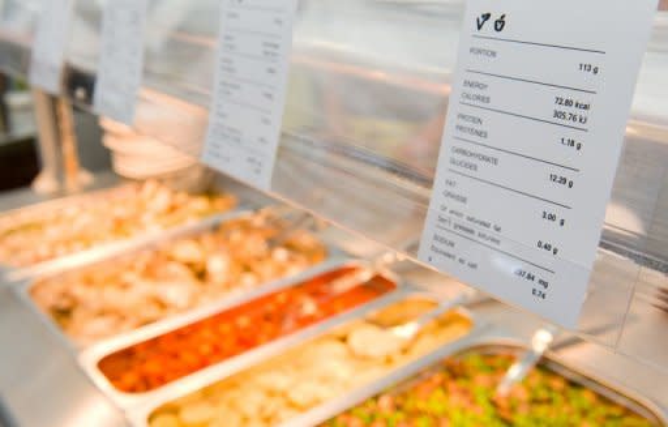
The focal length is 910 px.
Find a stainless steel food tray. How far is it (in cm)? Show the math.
Location: (141, 247)
Edge pixels: (13, 286), (337, 250)
Size in the image = √((337 − 13)² + (286 − 250)²) = 326 px
True size ≈ 45.0 cm
Depth = focal length × true size / size in the image = 910 × 45.0 / 326 = 125.6 cm
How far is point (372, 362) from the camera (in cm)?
108.8
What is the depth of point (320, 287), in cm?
123.4
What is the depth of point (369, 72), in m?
0.769
